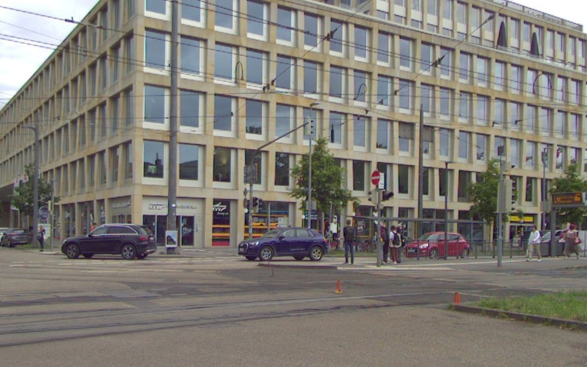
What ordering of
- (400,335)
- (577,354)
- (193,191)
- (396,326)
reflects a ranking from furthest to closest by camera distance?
(193,191) → (396,326) → (400,335) → (577,354)

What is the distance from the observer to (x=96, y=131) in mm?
43946

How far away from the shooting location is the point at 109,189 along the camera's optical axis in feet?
134

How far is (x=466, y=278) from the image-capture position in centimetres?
1734

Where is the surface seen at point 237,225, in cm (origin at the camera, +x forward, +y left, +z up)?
(4215, 425, -303)

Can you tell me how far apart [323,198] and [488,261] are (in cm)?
1443

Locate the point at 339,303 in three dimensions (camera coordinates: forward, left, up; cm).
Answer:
(1093, -85, -223)

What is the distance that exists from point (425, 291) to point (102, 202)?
35723mm

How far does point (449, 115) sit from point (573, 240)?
28057 mm

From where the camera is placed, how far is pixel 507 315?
1000 centimetres

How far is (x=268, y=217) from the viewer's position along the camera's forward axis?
44317mm

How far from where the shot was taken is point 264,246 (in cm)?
2617

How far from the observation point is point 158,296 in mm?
11131

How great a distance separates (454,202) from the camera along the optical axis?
189 feet

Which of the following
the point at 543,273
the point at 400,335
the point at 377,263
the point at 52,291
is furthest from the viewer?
the point at 377,263

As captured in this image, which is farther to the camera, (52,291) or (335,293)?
(335,293)

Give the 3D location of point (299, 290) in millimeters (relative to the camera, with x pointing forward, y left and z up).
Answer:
(12769, -101, -2323)

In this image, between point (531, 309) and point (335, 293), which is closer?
point (531, 309)

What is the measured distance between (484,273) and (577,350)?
12.9 metres

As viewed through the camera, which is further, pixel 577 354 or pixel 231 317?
pixel 231 317

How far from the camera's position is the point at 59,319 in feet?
26.0

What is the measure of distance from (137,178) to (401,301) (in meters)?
28.9

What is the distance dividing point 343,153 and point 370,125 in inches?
154
